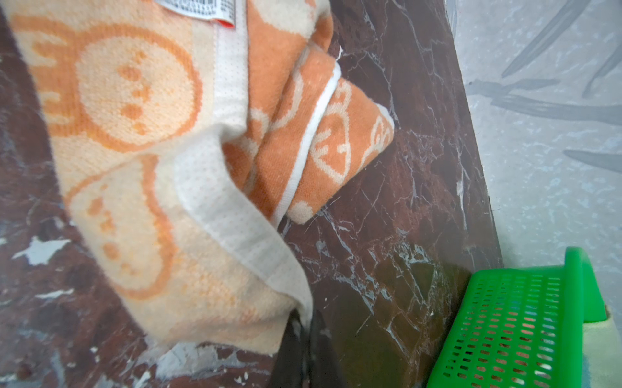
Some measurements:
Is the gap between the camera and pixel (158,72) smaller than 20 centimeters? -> Yep.
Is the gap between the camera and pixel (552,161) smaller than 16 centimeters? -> Nope.
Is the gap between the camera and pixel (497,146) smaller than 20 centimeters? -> Nope.
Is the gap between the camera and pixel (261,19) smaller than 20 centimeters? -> Yep.
